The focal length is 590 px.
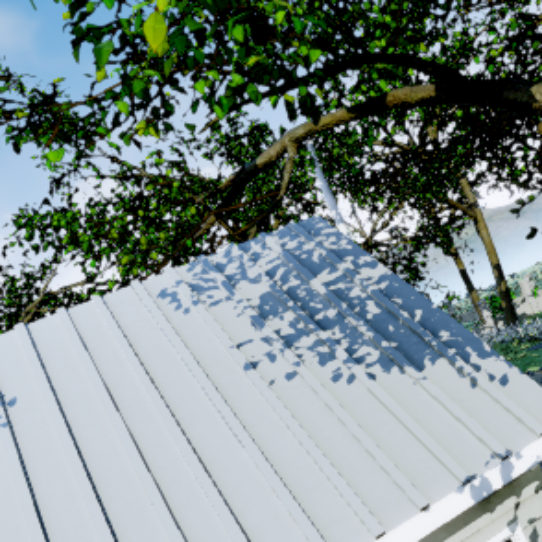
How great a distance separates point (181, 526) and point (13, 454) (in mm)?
1970

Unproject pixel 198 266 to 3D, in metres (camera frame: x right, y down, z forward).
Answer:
(-0.95, 0.01, 8.22)

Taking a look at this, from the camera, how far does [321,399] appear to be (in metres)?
5.89

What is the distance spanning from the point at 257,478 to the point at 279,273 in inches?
127

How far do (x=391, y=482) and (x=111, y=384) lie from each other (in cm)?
326

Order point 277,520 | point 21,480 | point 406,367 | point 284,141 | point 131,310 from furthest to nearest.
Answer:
point 284,141, point 131,310, point 406,367, point 21,480, point 277,520

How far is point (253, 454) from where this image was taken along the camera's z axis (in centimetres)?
538

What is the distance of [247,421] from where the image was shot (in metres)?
5.80

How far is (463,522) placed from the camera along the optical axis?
5255mm

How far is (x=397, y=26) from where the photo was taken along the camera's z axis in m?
10.1

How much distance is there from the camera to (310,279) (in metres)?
7.59

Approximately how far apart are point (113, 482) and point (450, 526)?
323 cm

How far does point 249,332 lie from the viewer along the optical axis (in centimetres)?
694

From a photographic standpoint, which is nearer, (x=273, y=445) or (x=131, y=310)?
(x=273, y=445)

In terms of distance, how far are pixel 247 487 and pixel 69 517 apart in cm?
160

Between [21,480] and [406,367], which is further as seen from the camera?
[406,367]

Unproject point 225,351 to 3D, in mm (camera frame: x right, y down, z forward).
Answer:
(-499, 951, 6725)

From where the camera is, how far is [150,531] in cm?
490

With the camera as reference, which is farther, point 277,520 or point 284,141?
point 284,141

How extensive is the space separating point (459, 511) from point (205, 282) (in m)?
4.41

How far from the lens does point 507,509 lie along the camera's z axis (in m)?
5.40

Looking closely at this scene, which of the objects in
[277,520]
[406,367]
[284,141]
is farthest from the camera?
[284,141]

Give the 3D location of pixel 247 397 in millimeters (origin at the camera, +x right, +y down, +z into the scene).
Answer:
(-234, 1347, 6080)
